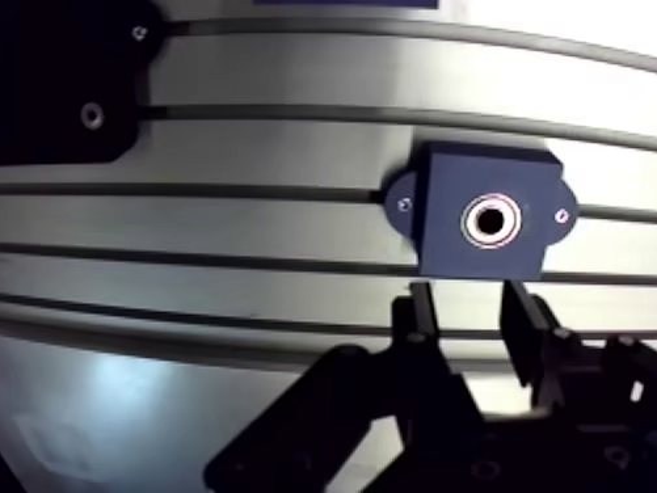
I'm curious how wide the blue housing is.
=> approx. 7.9 cm
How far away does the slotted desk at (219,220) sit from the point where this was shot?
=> approx. 30.7 cm
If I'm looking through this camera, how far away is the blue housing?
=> approx. 26.8 cm
